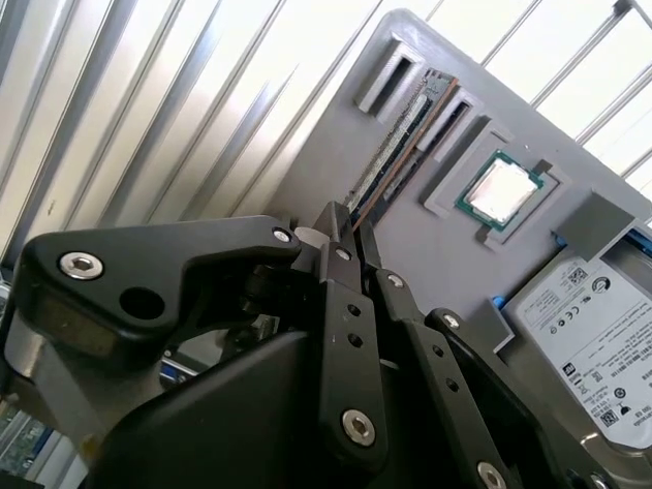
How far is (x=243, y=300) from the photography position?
0.104 metres

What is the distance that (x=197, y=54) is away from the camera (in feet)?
0.684

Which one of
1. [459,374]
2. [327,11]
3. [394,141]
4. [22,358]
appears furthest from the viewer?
[327,11]

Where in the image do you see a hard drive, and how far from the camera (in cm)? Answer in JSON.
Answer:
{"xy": [596, 338], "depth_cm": 21.2}

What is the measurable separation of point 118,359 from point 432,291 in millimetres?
237

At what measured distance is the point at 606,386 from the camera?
0.648ft

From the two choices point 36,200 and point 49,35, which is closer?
point 49,35

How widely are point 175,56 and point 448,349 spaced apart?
7.75 inches

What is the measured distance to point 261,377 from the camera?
0.071 m

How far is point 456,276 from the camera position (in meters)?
0.270

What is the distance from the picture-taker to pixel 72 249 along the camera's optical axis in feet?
0.221

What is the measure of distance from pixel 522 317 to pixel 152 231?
24.1 cm

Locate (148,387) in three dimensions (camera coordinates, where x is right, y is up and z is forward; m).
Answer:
(-0.028, -0.022, 0.064)

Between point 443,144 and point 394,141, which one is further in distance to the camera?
point 443,144

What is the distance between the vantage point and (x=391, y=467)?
0.217 feet

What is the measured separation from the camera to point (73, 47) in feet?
0.676

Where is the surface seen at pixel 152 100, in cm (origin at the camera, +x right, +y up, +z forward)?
(-9.4, 7.7, 21.9)

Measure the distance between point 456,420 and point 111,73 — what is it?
22.9cm
